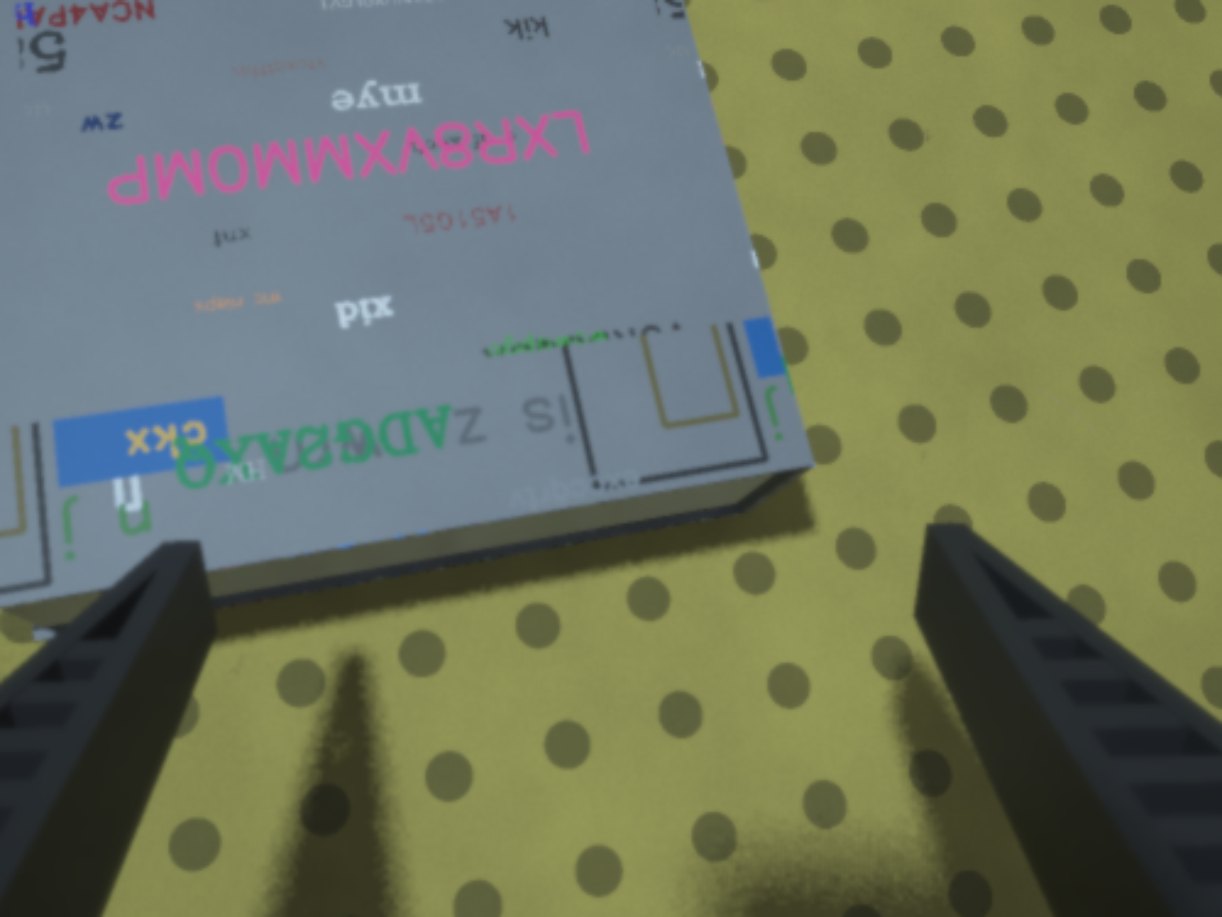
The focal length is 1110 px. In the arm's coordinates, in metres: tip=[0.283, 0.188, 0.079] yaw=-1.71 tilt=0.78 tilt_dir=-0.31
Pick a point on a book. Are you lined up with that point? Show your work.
Book: at (328, 211)
Spot straight below the gripper: (504, 639)
Error right in the image ≈ -0.032 m
Error up in the image ≈ 0.066 m
Image right, in the arm's axes = (cos(yaw), sin(yaw)) = (cos(-1.71), sin(-1.71)) = (-0.139, -0.990)
Image up, in the arm's axes = (-sin(yaw), cos(yaw)) = (0.990, -0.139)
Move = error right * image right + error up * image up = -0.032 * (-0.139, -0.990) + 0.066 * (0.990, -0.139) = (0.070, 0.023) m
New position = tip + move = (0.283, 0.188) + (0.070, 0.023) = (0.353, 0.211) m
Length of the move = sqrt(0.070^2 + 0.023^2) = 0.074 m
Lined up (within 0.02 m)? 0.074 >= 0.02, so no
